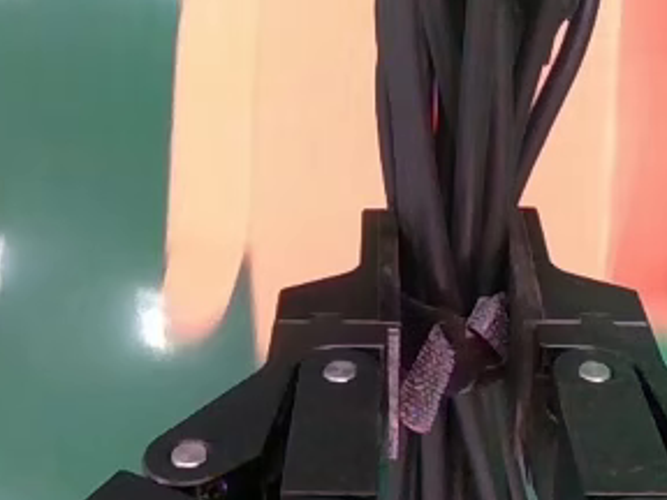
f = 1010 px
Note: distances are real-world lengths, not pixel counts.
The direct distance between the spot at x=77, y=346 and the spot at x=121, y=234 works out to 9.1 cm.
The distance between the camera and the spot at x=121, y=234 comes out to 60.6 cm.
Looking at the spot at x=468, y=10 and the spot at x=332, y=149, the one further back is the spot at x=332, y=149.
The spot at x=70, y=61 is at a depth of 62.9 cm.
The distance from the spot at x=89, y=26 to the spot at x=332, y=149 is 24.3 cm.
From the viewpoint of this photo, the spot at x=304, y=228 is 45.3 cm away.
